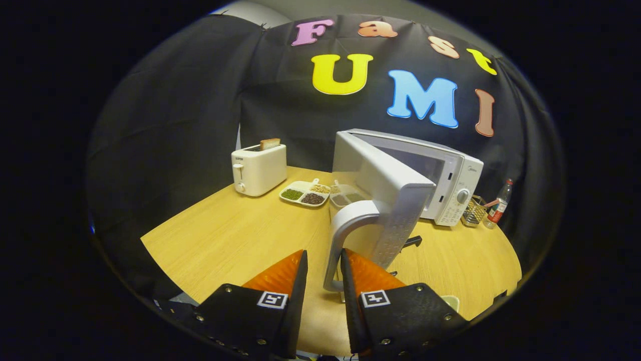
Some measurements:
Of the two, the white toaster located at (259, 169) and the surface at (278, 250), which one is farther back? The white toaster located at (259, 169).
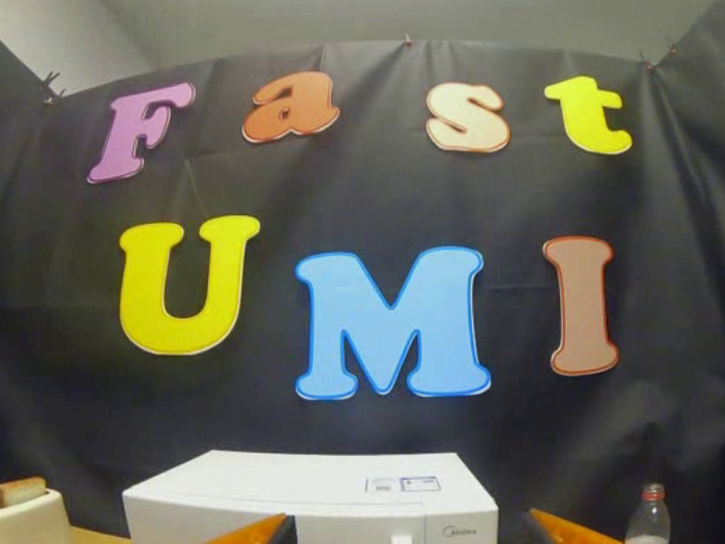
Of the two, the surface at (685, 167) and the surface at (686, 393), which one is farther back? The surface at (685, 167).
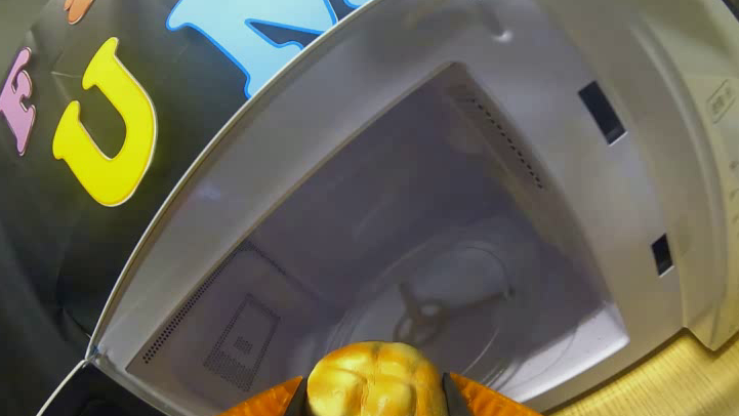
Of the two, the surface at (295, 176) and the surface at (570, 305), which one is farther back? The surface at (570, 305).
